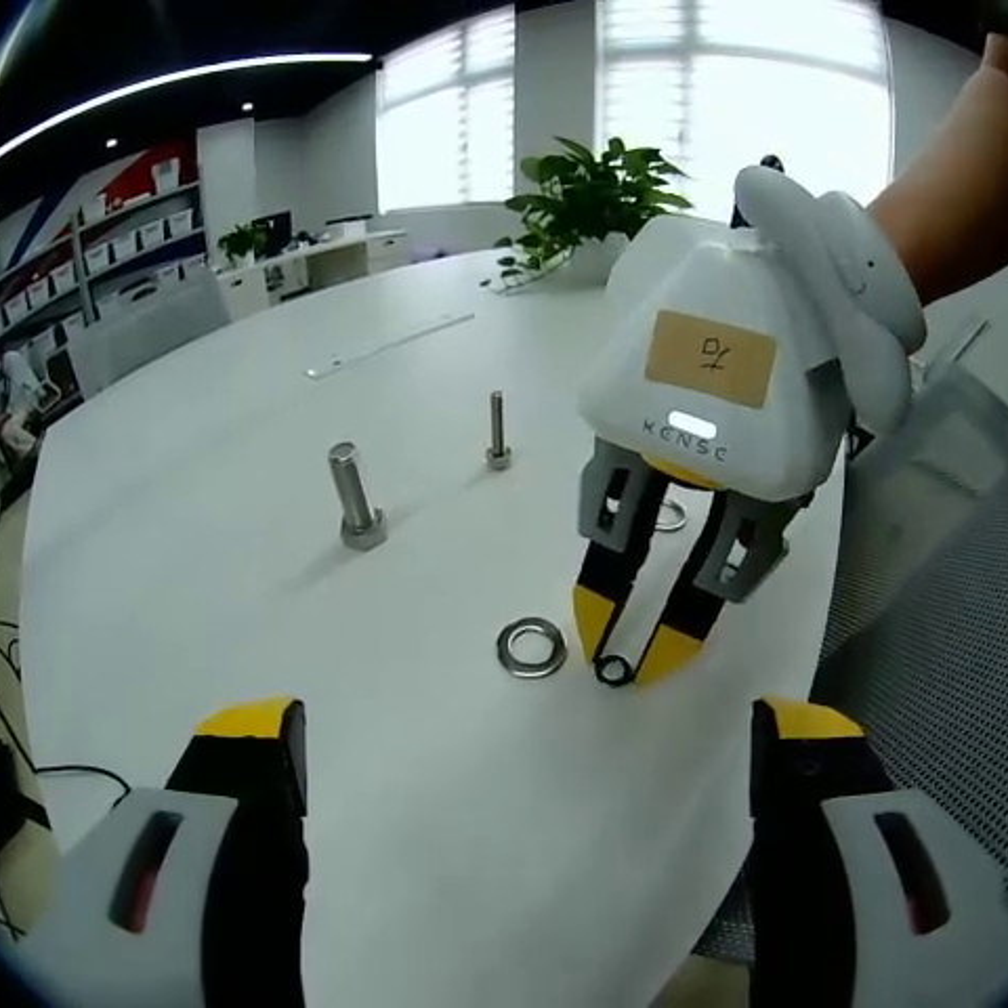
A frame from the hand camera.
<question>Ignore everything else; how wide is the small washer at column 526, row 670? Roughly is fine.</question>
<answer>Around 4 cm.</answer>
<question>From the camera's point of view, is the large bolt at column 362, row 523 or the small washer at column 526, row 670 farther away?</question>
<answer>The large bolt.</answer>
